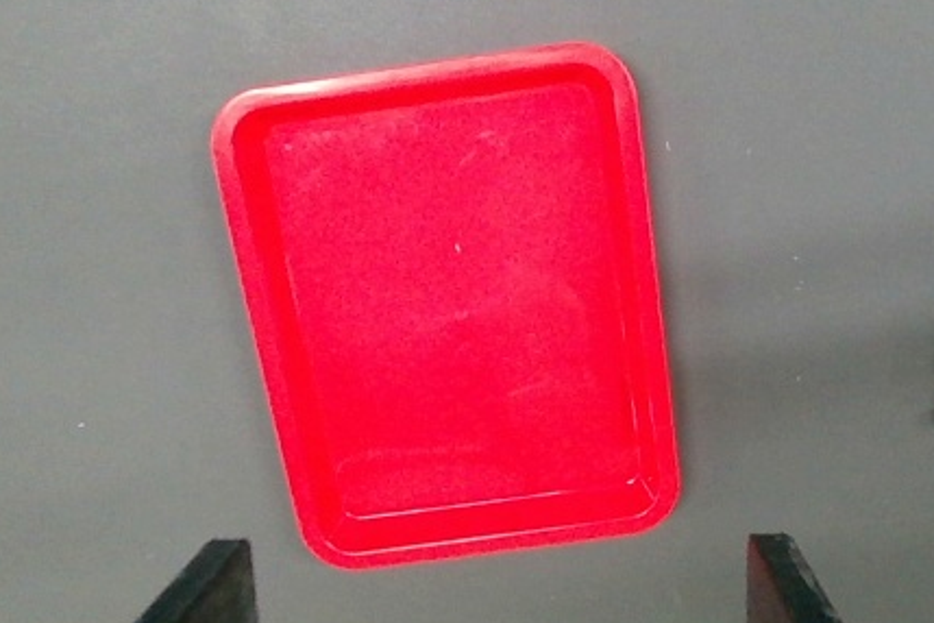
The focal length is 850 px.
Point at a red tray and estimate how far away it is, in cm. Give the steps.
Position in the image: (456, 306)
Opposite edges: (416, 66), (486, 551)
Size in pixels = √((486 - 416)² + (551 - 66)²) = 490 px
Actual size ≈ 33.1 cm
Depth = focal length × actual size / size in pixels = 850 × 33.1 / 490 = 57.4 cm
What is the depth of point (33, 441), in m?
0.59
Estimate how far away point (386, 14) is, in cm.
52.7
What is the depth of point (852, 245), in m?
0.57
